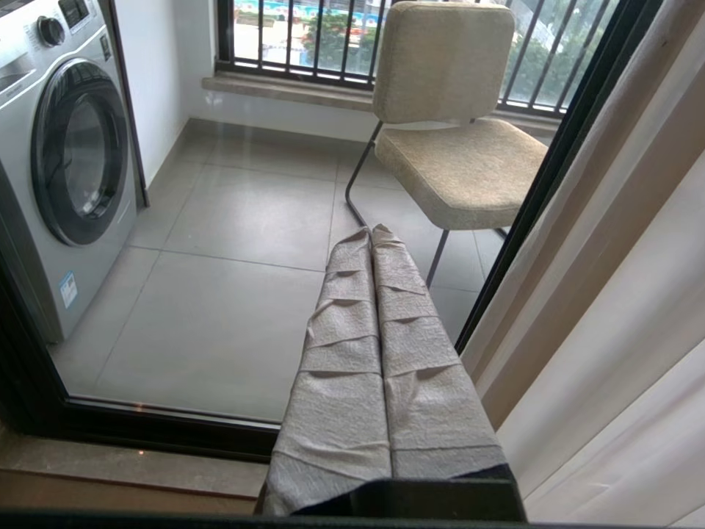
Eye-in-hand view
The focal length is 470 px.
Where along the depth axis is the silver washing machine at (42, 162), counting from the camera? (in centimetres) Return JSON.
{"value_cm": 101}
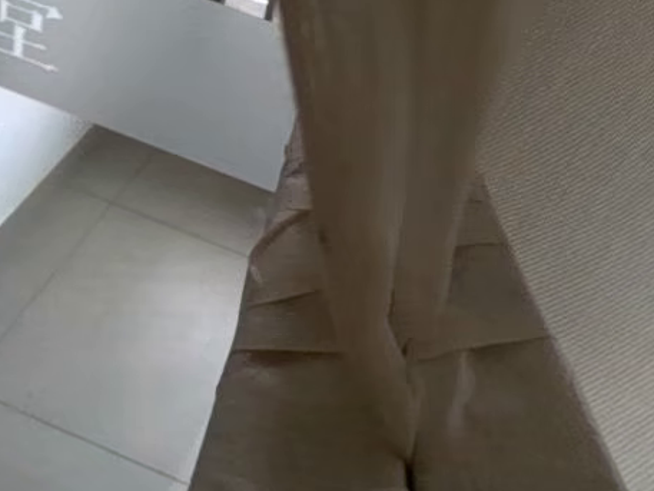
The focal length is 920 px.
Where along the depth axis is pixel (9, 16), counting from the camera? (in centimetres) Return JSON.
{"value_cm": 35}
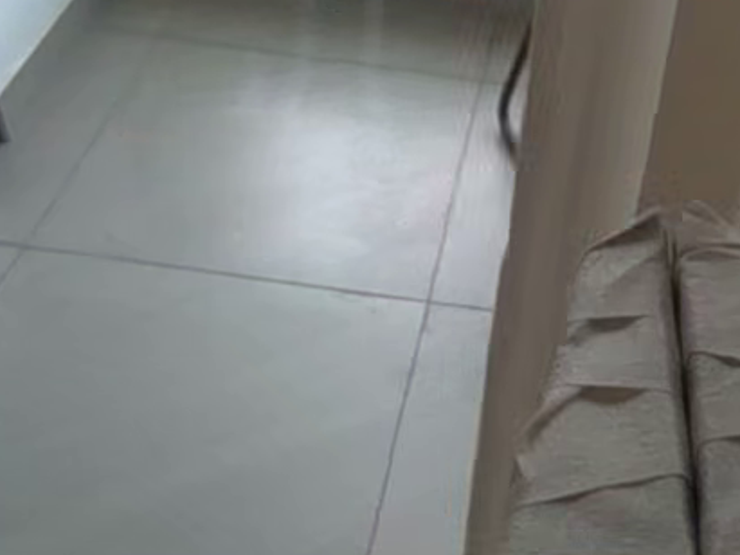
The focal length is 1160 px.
Where along the depth axis is pixel (297, 227), counting from the camera? (in centimetres) Return JSON.
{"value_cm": 177}
